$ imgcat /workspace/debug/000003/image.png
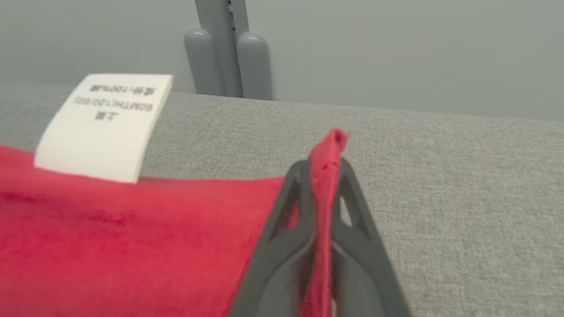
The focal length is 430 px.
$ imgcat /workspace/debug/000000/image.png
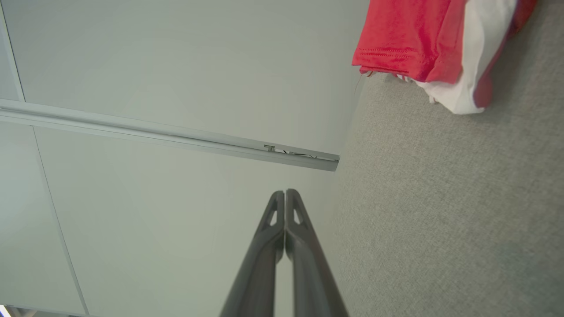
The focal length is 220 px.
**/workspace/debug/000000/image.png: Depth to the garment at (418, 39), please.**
6.5 inches.

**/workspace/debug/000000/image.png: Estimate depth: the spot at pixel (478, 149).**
5.5 inches.

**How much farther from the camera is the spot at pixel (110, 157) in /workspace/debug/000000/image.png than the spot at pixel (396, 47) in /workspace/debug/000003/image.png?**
7.3 inches.

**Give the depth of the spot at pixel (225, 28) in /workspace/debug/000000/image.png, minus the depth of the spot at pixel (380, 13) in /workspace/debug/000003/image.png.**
3.6 inches.

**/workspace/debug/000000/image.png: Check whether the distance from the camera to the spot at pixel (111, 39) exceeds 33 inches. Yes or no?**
No.

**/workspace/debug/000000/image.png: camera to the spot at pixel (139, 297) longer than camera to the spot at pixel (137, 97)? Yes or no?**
Yes.

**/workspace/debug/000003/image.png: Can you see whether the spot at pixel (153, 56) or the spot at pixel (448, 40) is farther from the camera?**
The spot at pixel (153, 56).

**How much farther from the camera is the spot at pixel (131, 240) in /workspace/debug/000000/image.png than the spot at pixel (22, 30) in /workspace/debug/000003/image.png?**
8.6 inches.

